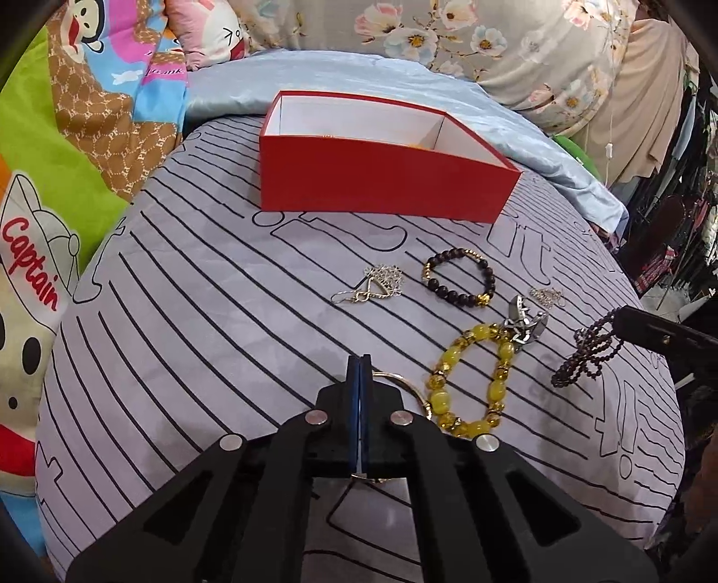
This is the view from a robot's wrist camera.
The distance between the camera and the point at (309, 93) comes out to 271 mm.
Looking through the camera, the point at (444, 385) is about 142 mm away.
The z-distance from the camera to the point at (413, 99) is 453 mm.
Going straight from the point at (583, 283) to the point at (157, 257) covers 405 mm.
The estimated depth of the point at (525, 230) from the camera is 271 mm.
